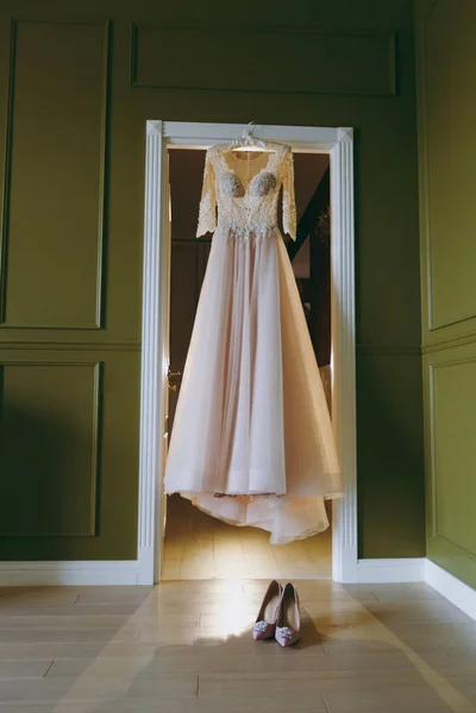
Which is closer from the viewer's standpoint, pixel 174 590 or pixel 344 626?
pixel 344 626

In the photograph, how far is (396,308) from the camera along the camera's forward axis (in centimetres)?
248

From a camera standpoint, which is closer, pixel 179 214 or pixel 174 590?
pixel 174 590

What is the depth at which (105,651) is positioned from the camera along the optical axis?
167cm

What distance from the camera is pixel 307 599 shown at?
2152mm

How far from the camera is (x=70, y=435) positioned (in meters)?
2.35

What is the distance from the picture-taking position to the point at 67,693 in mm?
1436

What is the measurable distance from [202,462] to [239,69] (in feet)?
6.07

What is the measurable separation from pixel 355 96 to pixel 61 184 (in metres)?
1.46

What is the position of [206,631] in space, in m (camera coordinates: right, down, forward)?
(-0.11, 0.96, 1.83)

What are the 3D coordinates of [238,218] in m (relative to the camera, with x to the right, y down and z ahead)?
(0.00, -0.62, 2.34)

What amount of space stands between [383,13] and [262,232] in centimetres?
130

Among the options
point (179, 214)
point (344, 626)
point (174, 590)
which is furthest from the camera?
point (179, 214)

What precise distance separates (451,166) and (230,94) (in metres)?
1.08

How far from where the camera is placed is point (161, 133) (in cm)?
245

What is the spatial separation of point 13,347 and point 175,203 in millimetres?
2990

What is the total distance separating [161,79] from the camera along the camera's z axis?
2.49m

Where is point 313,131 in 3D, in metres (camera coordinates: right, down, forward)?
(0.36, -1.07, 2.50)

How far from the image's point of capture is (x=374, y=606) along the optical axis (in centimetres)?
207

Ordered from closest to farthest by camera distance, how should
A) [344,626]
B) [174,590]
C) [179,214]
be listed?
[344,626]
[174,590]
[179,214]

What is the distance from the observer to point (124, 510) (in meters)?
2.33

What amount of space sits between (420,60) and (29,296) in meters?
2.15

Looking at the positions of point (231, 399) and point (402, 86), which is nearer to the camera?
point (231, 399)
